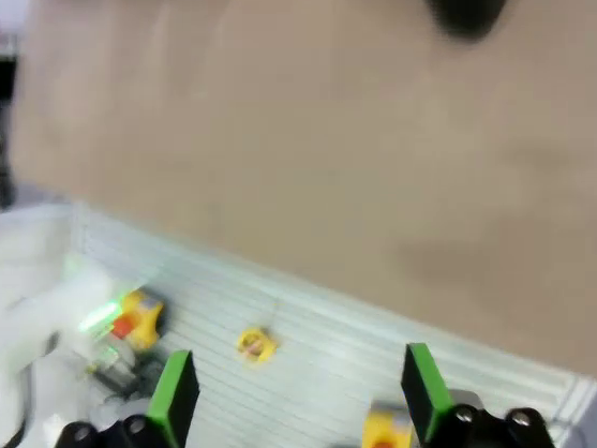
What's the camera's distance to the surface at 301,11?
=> 37.7cm.
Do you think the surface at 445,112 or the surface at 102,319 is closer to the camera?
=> The surface at 445,112.
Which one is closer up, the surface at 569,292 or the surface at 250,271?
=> The surface at 569,292.
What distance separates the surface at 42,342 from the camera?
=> 57.3cm.
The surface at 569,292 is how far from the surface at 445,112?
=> 21.8cm.
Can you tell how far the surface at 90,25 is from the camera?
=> 50.0cm.
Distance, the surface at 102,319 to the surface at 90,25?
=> 54.4cm.
